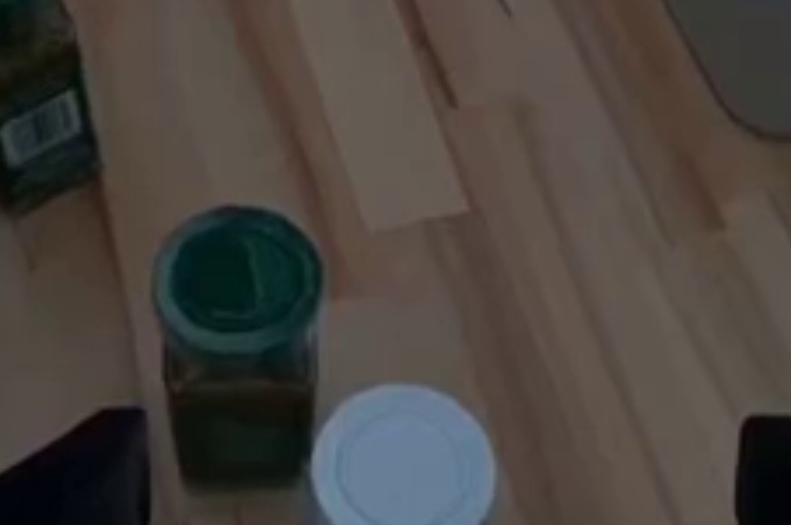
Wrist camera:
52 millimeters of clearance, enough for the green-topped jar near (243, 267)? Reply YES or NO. YES
